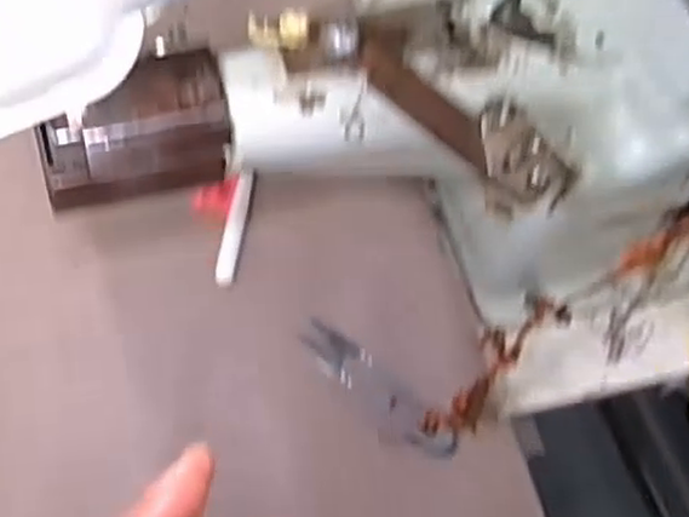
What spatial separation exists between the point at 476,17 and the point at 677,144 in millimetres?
105

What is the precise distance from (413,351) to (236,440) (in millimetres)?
113

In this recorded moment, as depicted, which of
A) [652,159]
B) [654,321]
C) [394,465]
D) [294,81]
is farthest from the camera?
[654,321]

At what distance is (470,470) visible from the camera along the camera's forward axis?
49.1cm

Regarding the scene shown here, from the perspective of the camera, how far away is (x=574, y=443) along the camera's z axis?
1251 mm

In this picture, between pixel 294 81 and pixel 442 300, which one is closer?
pixel 294 81

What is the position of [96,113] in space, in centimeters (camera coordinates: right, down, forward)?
(-10.6, -6.2, 36.2)

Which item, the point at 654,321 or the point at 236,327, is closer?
the point at 236,327

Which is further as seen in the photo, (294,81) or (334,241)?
(334,241)

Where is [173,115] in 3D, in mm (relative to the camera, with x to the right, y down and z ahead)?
(-74, -62, 370)

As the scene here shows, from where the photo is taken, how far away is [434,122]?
39.7cm

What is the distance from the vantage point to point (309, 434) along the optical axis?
48.3 cm

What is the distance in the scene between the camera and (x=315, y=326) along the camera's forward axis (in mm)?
508

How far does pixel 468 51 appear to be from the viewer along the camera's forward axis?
0.42m

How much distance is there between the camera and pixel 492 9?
0.42 m

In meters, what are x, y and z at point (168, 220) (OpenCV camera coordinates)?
(-0.106, -0.023, 0.520)

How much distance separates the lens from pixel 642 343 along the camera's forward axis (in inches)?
22.71

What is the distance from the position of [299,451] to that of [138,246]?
15.1cm

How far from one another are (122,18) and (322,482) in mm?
340

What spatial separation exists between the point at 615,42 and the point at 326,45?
138 mm

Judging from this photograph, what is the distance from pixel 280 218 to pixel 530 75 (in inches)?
6.79

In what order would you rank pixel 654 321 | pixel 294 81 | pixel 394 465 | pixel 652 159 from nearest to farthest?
pixel 294 81
pixel 652 159
pixel 394 465
pixel 654 321

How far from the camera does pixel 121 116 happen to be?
1.204 ft
